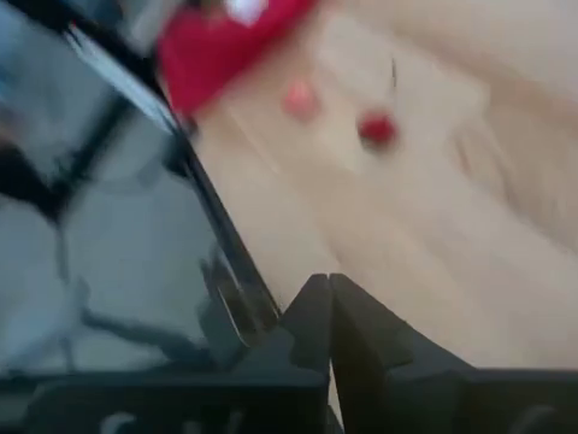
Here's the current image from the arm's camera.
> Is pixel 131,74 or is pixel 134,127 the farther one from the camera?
pixel 134,127
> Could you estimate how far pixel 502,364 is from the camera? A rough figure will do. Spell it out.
eighteen centimetres
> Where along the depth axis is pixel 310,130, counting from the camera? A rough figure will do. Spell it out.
thirty-two centimetres
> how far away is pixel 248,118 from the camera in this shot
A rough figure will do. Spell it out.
thirty-eight centimetres
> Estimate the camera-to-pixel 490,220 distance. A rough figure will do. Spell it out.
twenty-one centimetres
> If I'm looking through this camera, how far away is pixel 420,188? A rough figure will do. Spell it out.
twenty-four centimetres
